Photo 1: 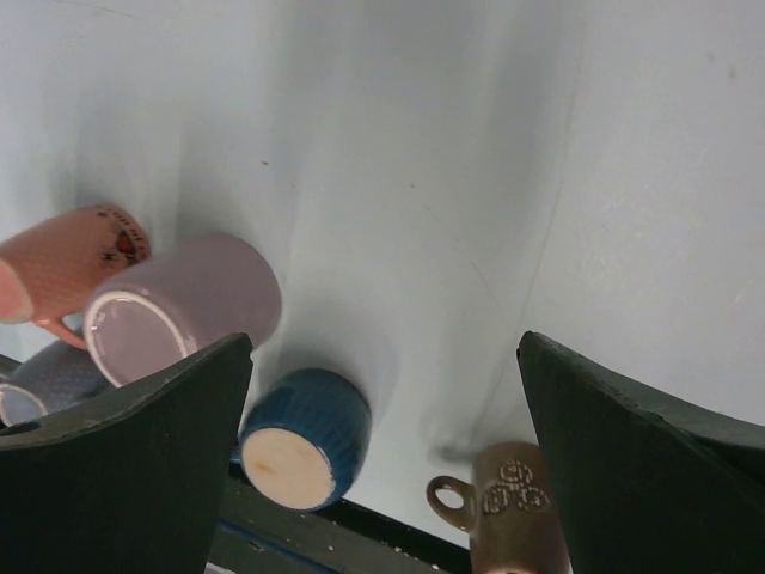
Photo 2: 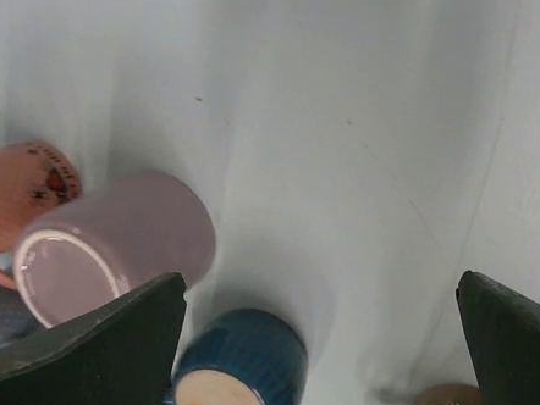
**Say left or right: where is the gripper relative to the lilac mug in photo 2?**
Right

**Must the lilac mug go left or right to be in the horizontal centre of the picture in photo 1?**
Right

